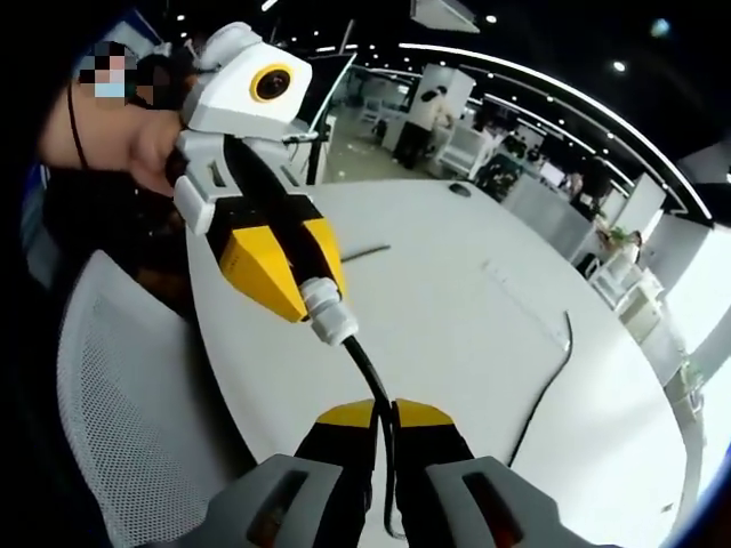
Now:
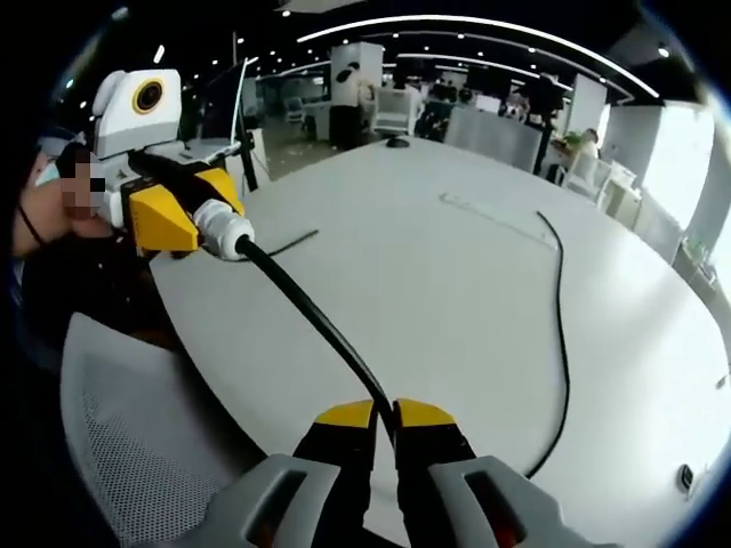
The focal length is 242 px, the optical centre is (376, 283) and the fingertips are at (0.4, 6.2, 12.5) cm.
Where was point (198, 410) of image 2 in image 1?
[195, 388]
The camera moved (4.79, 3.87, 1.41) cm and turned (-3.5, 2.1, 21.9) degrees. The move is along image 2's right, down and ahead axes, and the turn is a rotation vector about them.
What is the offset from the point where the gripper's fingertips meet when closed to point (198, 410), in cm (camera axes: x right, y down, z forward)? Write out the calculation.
Same point in image 1: (195, 388)
Lens distortion: too large to triangulate
Estimated depth ~ 20.3 cm
Right of the camera ~ -21.5 cm
Down from the camera ~ 15.4 cm
Offset = (right, down, depth) - fingertips = (-21.5, 15.4, 20.3) - (0.4, 6.2, 12.5) = (-21.9, 9.2, 7.8) cm
Would closing now pinch that exact spot? no
